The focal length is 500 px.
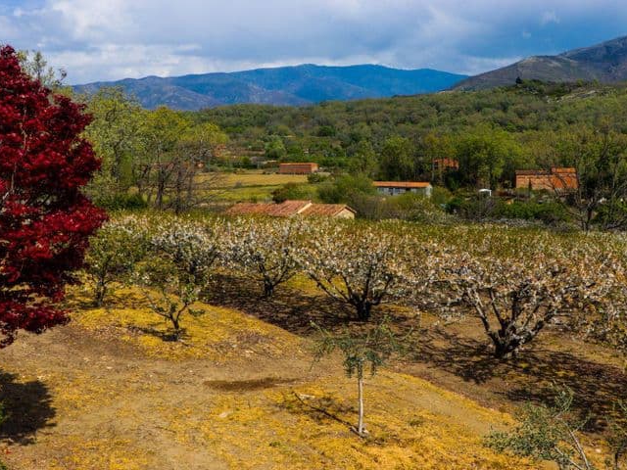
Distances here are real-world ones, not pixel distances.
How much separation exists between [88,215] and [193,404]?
19.9 ft

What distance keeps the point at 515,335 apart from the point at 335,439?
8.96 meters

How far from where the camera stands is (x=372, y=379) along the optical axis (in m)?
16.2

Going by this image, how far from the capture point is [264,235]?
966 inches

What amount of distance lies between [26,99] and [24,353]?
30.9 feet

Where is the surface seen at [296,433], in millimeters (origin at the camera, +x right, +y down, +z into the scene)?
(-413, 4816, 12227)

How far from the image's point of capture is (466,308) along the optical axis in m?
24.5

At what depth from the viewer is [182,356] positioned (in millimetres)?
17080

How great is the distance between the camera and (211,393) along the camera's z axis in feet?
47.2

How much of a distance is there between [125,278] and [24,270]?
1093 cm

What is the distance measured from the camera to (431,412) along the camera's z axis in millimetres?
14070

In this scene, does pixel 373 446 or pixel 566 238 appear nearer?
pixel 373 446

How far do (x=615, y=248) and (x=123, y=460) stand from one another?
25.5m

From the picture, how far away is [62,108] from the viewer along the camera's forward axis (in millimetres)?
10315

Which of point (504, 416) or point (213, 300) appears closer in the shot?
point (504, 416)

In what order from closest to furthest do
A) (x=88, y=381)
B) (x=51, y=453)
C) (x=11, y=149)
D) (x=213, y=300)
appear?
(x=11, y=149)
(x=51, y=453)
(x=88, y=381)
(x=213, y=300)

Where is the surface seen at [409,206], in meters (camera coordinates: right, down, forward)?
(14.17, -4.28, 74.20)

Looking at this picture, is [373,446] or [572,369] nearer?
[373,446]

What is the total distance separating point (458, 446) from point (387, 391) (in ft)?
11.5

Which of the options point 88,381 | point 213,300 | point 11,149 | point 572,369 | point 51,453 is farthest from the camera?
point 213,300

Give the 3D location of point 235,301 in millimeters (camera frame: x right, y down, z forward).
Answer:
(-4037, 3435, 26246)

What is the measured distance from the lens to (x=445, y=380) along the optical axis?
1702 centimetres

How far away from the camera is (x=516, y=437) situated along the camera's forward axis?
9.19 metres
